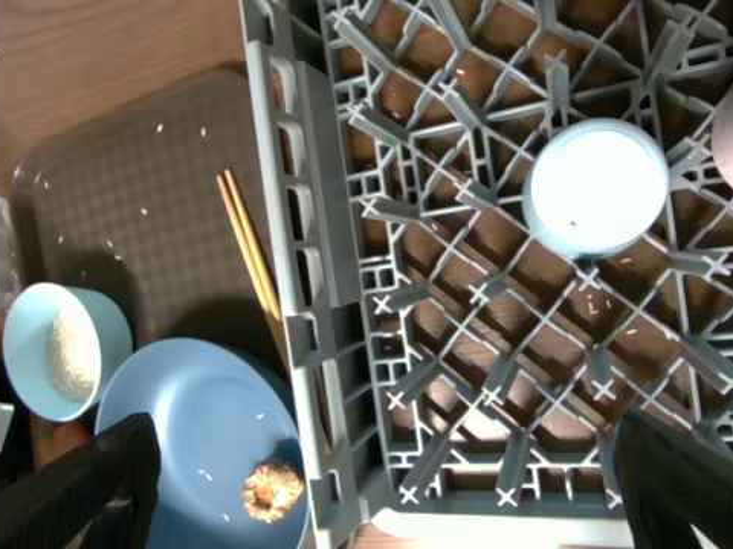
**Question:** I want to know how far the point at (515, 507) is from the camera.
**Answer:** 321 millimeters

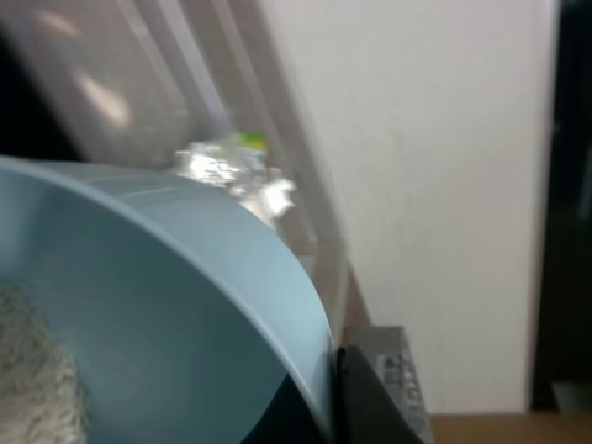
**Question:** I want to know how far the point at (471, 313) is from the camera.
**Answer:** 872 millimeters

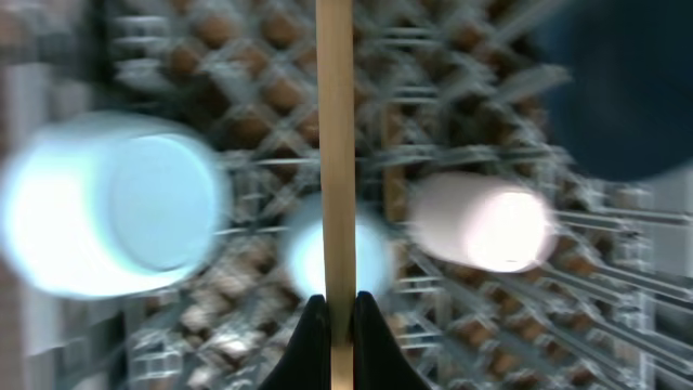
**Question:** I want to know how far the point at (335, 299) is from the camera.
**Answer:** 86 millimeters

